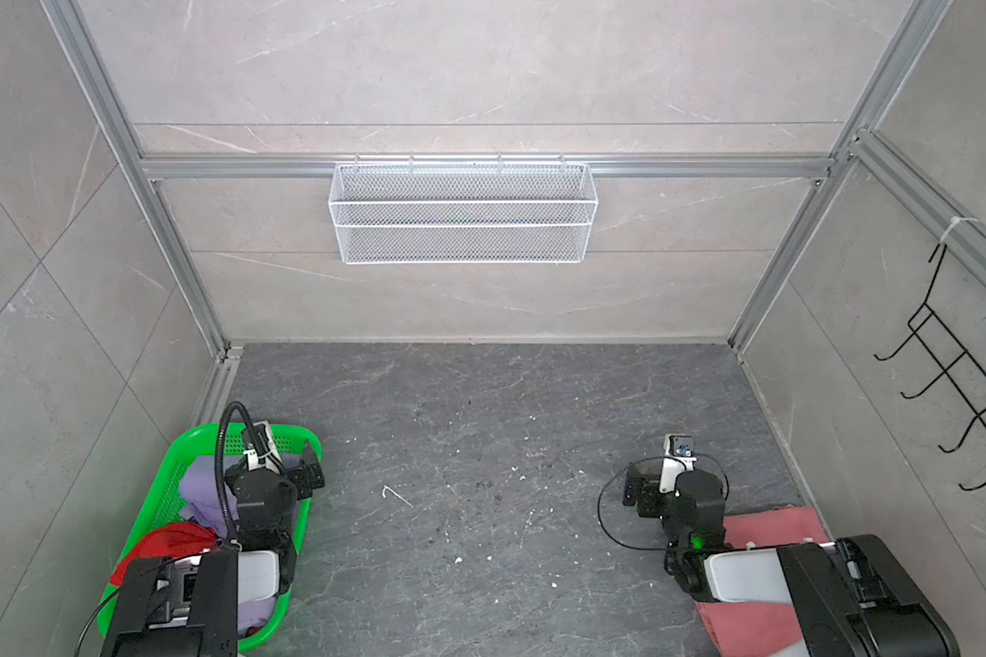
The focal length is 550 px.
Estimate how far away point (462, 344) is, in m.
1.216
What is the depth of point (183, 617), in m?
0.505
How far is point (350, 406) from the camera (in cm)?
111.9
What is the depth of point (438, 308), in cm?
119.5
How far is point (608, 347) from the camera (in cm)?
122.6
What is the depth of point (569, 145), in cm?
91.6
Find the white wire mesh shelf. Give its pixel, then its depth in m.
(500, 218), 0.899 m
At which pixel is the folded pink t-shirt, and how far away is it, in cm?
(739, 631), 80.3 cm
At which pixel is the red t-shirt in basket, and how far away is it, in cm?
(167, 542), 82.1 cm
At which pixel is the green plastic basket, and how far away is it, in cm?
(162, 498), 90.1 cm
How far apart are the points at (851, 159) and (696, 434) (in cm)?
53.4
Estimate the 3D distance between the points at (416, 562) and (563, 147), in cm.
74.1
